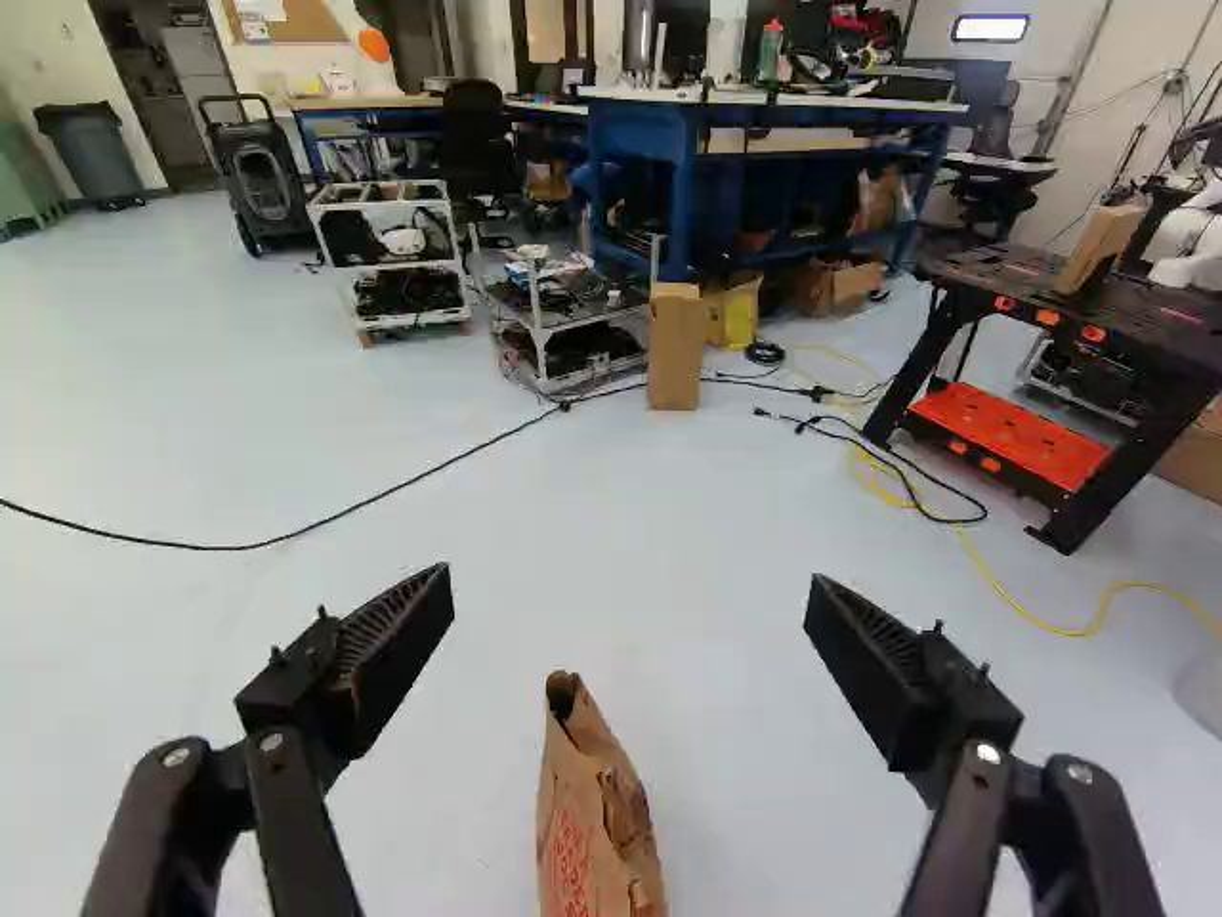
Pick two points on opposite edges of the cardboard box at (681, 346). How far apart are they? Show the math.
Physical span ~ 19.7 cm
Edge pixels: (650, 345), (704, 347)
Span in pixels = sqrt((704 - 650)**2 + (347 - 345)**2) = 54 px
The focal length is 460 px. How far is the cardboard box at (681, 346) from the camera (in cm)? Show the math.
Depth = focal length * physical span / span in pixels = 460 * 19.7 / 54 = 167.8 cm
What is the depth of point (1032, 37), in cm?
342.7
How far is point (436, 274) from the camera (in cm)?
225.2
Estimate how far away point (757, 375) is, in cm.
204.3
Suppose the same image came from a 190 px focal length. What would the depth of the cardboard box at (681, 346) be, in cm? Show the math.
Depth = focal length * physical span / span in pixels = 190 * 19.7 / 54 = 69.3 cm
